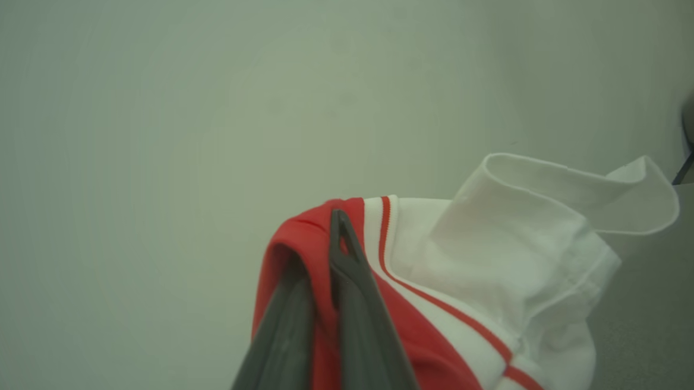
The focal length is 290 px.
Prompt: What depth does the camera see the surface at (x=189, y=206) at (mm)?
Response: Approx. 376 millimetres.

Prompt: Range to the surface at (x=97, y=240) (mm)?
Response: Approx. 330 millimetres.

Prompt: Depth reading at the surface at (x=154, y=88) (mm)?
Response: Approx. 364 millimetres.

